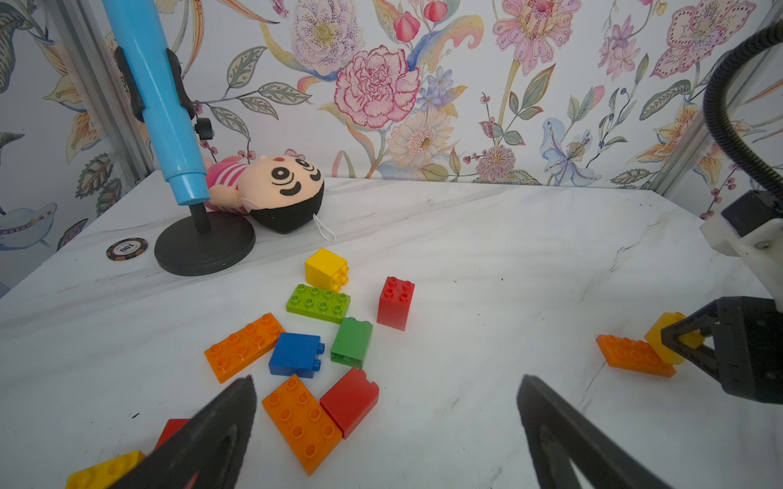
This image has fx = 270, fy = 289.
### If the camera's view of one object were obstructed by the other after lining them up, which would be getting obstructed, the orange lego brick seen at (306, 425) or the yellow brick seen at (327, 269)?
the yellow brick

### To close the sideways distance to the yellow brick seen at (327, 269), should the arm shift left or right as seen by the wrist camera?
left

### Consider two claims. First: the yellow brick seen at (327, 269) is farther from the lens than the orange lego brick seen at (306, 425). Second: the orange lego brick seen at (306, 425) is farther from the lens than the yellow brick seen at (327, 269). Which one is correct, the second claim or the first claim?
the first claim

